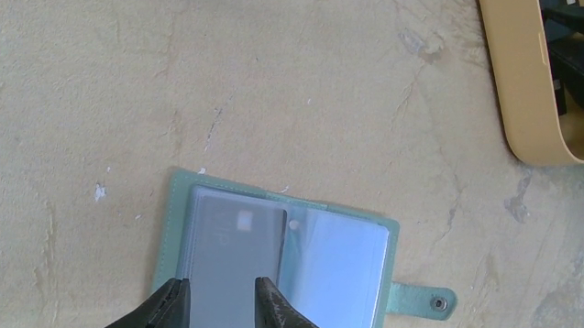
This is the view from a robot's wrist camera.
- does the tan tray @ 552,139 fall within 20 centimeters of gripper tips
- nope
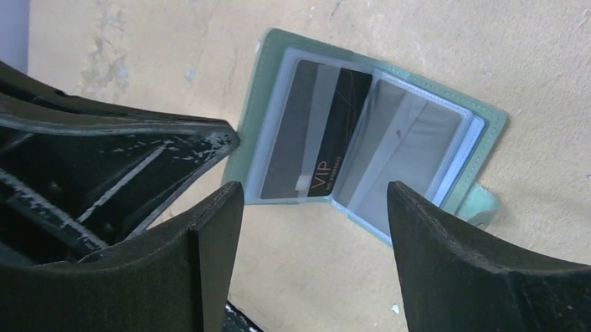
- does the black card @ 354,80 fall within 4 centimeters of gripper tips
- nope
